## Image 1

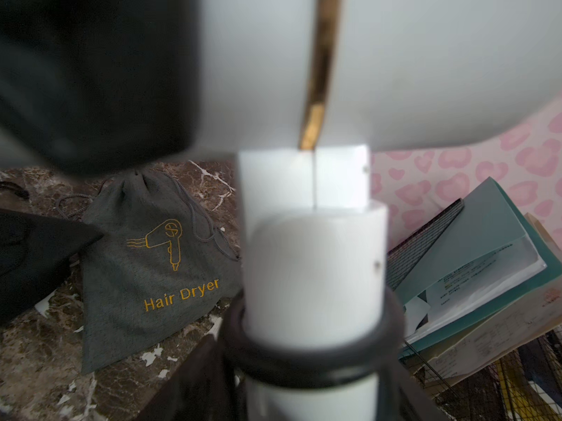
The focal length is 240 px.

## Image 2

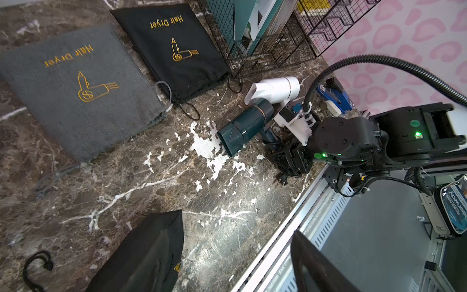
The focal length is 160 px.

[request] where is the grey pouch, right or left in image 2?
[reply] left
